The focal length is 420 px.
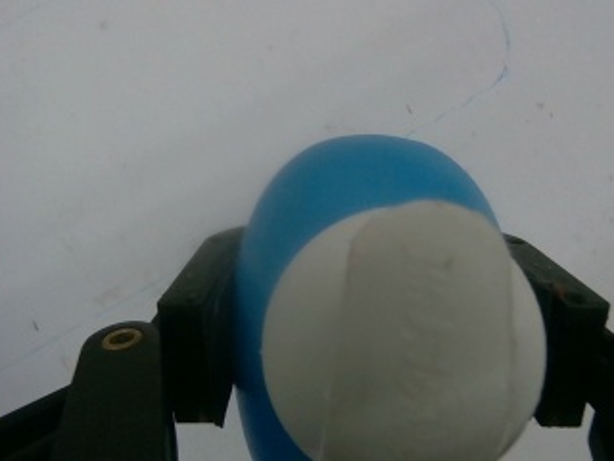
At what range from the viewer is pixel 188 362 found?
0.240 feet

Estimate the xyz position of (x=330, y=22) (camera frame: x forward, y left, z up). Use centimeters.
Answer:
(24.3, -1.4, 12.2)

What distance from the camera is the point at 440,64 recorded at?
23.9 centimetres

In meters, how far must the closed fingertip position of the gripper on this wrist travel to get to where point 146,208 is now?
0.167

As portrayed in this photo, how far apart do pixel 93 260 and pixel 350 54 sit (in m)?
0.189

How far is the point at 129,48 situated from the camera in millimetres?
248

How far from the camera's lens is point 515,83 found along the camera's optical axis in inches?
9.31

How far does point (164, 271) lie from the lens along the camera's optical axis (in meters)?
0.238

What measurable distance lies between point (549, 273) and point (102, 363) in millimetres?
83

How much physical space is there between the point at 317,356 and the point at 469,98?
22.0 cm

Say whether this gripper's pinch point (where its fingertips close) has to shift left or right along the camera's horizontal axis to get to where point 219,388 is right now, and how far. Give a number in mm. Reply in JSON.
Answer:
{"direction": "left", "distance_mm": 30}

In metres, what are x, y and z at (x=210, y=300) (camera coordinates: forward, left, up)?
(0.075, 0.017, -0.013)

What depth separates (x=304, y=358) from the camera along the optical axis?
6.2 centimetres

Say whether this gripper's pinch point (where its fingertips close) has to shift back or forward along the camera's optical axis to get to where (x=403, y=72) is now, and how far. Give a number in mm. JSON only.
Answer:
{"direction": "forward", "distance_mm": 126}

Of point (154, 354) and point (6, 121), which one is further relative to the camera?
point (6, 121)

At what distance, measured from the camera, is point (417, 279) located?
0.189 ft

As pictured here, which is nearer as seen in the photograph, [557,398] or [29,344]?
[557,398]

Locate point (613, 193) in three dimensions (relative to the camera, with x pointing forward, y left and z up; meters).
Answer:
(0.231, -0.175, 0.021)

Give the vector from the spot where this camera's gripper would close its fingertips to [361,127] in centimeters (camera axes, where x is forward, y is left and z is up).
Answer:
(12.5, -1.8, 6.7)

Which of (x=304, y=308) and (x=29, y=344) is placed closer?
(x=304, y=308)

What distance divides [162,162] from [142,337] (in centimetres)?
19.0

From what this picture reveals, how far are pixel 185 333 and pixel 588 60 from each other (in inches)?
10.74

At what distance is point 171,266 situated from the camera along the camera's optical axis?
0.781 feet

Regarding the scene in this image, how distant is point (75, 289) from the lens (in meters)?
0.240

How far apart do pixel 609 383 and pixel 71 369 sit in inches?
10.05
